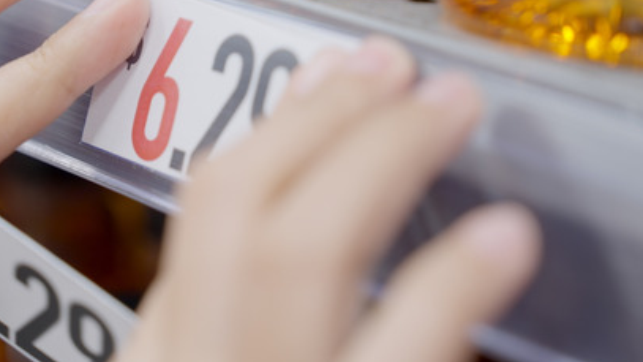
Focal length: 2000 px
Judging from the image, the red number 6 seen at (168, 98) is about 3.2 cm long.
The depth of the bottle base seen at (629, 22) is 41.2 cm.
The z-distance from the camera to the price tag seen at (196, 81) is 43.8 cm.
